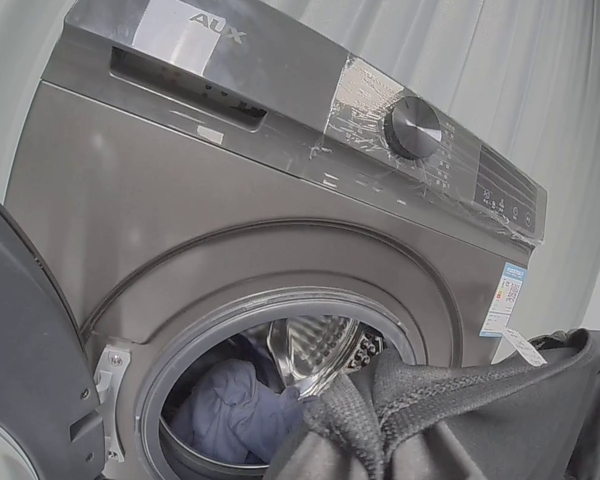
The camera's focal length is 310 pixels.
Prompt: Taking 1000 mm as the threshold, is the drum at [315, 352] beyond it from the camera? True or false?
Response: false

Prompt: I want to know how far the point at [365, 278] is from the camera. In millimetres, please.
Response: 304 mm from the camera.

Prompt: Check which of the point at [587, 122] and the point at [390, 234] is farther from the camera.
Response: The point at [587, 122] sits farther back.

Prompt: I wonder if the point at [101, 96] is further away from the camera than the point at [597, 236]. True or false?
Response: false

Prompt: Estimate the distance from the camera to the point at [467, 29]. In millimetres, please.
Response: Its depth is about 861 mm.

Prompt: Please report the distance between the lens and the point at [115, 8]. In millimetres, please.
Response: Looks like 173 mm.

